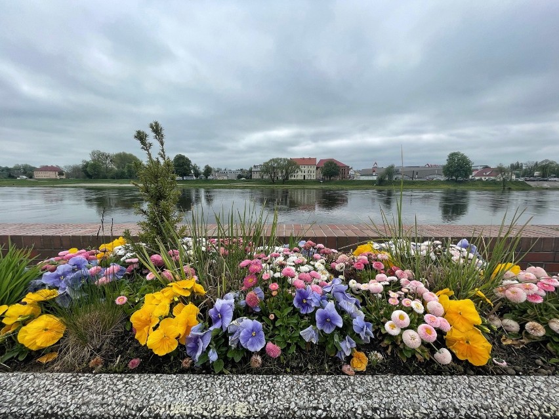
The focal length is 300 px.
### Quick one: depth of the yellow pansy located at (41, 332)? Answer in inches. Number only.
17.4

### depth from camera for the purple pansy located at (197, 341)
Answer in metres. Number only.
0.434

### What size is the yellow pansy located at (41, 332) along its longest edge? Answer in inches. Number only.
2.8

